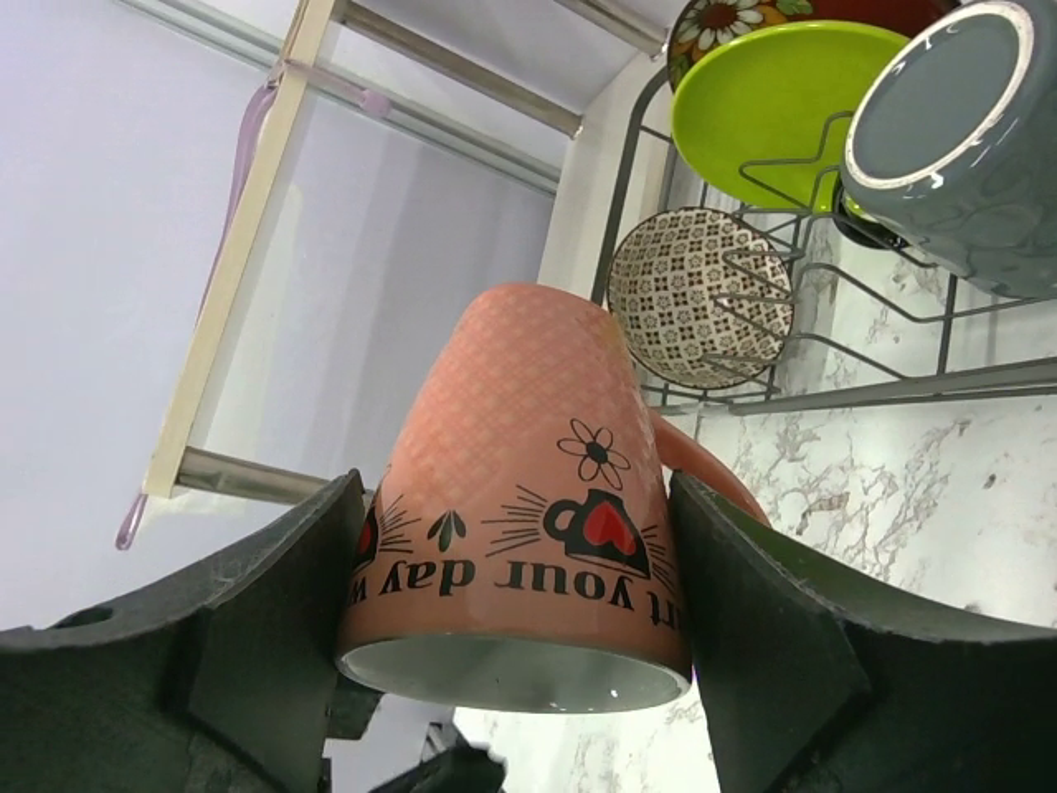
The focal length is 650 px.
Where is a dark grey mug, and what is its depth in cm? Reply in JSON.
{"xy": [966, 151], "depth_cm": 21.8}
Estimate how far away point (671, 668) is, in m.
0.11
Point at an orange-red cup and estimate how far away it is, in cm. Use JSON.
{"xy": [511, 430], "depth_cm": 12.1}
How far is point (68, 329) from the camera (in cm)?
66.9
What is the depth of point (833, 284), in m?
0.41
